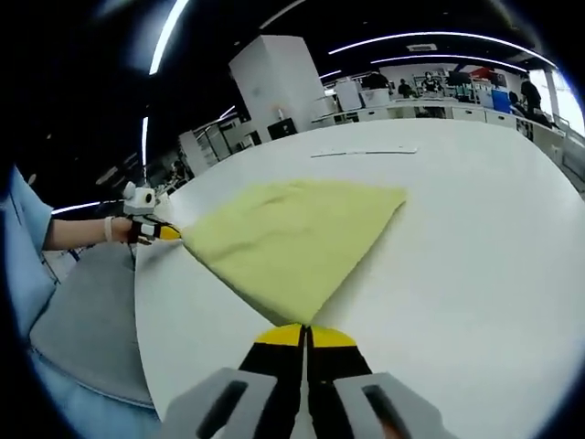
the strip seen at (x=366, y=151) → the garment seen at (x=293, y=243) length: 0.343 m
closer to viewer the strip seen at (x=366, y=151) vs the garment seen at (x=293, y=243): the garment
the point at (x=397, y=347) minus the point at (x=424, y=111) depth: -3.021 m
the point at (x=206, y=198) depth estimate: 0.593 m
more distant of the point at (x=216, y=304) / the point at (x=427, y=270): the point at (x=216, y=304)
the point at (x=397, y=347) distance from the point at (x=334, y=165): 0.375 m
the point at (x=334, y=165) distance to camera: 0.399 m
